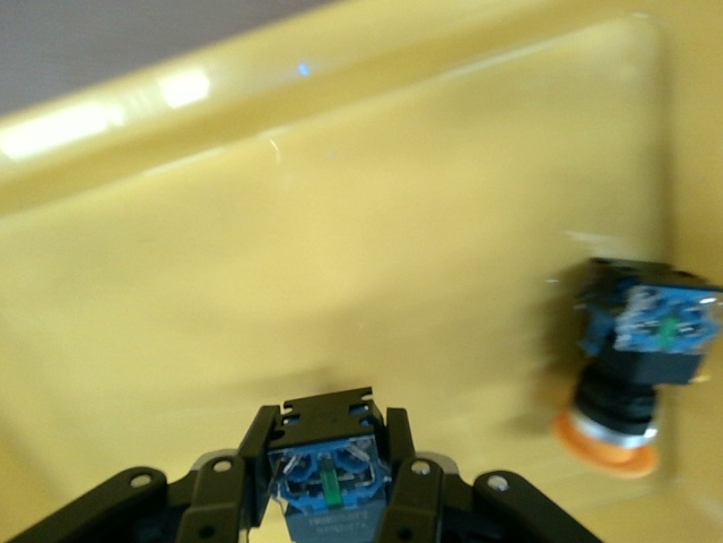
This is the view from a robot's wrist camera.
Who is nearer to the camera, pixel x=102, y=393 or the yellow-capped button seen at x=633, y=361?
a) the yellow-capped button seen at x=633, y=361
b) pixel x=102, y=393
a)

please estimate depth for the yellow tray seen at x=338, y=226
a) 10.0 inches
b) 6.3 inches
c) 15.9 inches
b)

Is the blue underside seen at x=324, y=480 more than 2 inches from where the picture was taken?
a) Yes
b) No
a)

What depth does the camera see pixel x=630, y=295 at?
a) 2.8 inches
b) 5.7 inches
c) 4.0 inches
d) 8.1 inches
b)

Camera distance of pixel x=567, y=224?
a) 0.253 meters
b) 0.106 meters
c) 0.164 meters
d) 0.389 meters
c)

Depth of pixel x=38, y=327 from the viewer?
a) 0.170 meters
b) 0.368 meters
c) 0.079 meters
a)

